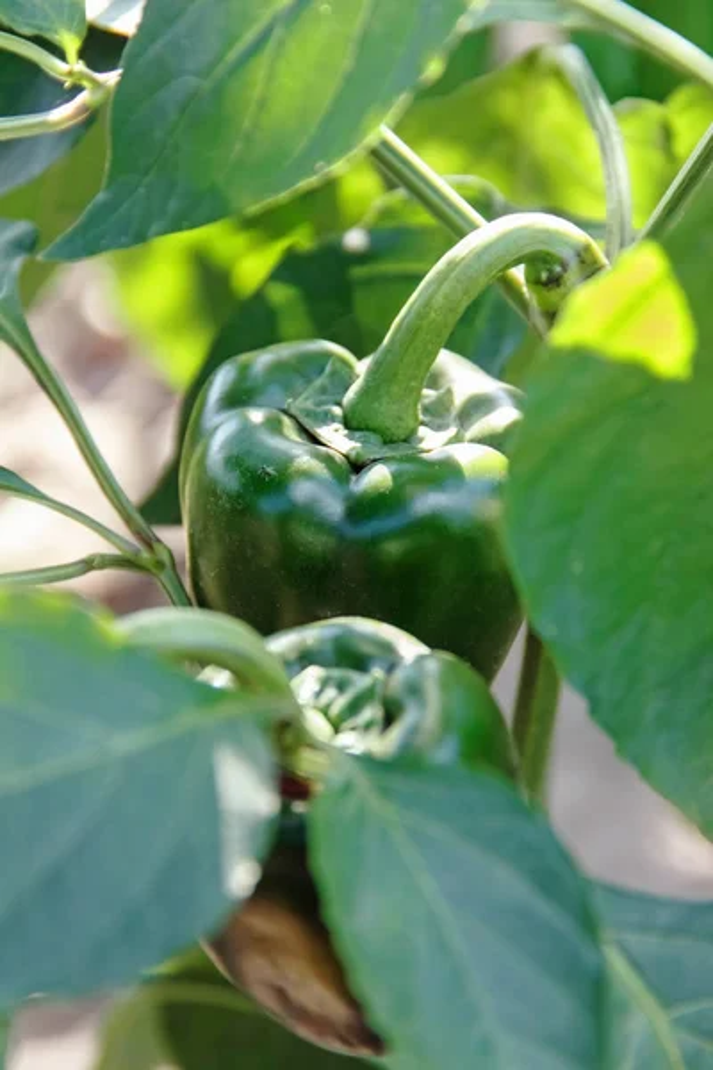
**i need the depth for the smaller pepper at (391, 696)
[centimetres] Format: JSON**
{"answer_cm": 46.6}

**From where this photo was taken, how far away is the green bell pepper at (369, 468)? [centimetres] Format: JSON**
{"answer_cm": 57.3}

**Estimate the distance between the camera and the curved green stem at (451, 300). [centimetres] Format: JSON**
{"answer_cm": 54.2}

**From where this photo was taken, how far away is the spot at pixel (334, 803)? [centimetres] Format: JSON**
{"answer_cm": 39.0}

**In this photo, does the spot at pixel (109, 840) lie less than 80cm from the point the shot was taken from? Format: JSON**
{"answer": true}

